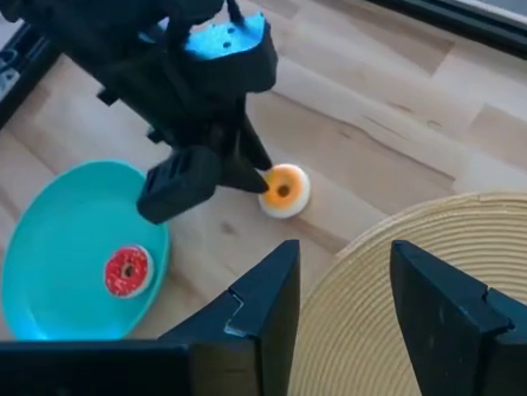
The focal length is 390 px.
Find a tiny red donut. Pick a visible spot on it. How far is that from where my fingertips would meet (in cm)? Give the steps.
Where the fingertips would meet: at (353, 261), depth ~ 10.9 cm
Tiny red donut: at (130, 263), depth ~ 36.6 cm
Ahead = object depth - fingertip depth = 36.6 - 10.9 = 25.7 cm
Right of the fingertips ~ -18.7 cm
Down from the fingertips ~ 4.6 cm
Straight-line distance = sqrt(ahead**2 + right**2 + down**2) = sqrt(25.7**2 + (-18.7)**2 + 4.6**2) = 32.1 cm
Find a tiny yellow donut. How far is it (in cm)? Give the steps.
Location: (285, 199)
Opposite edges: (279, 218), (291, 165)
Size in the image = sqrt((291 - 279)**2 + (218 - 165)**2) = 54 px
Physical size ~ 5.0 cm
Distance from the camera = focal length * physical size / size in the image = 390 * 5.0 / 54 = 36.1 cm
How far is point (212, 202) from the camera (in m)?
0.384
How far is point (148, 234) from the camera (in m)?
0.388
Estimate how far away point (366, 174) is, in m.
0.348
